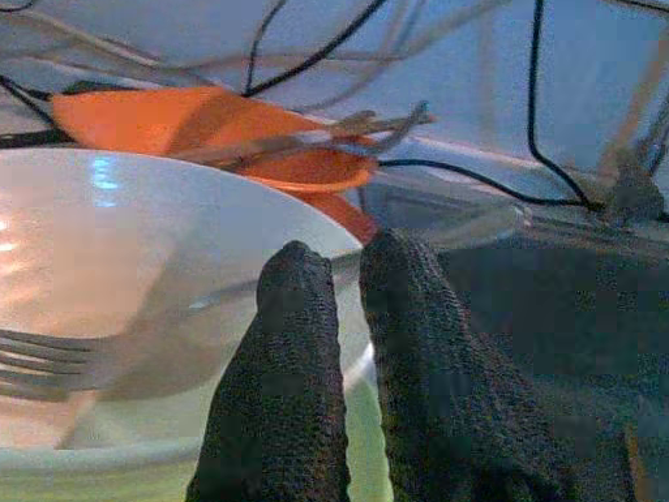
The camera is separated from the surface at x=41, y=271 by 0.184m.
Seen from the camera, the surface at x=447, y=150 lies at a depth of 0.513m.
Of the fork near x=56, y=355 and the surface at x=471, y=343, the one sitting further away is the fork near x=56, y=355.
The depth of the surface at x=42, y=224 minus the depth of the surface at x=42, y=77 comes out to -0.268m.
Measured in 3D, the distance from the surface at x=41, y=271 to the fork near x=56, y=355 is 0.033m.
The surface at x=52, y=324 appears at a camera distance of 0.182m.
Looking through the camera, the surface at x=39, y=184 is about 0.186m away.
